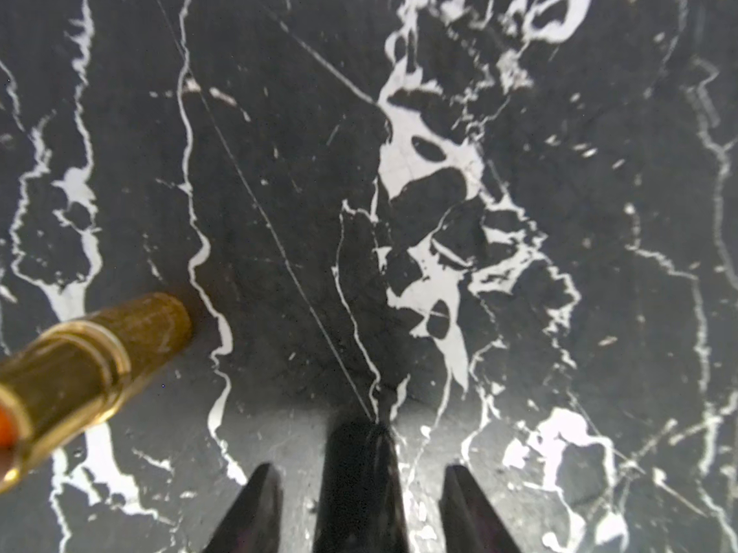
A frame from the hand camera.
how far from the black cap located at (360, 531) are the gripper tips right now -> I estimate 1.5 centimetres.
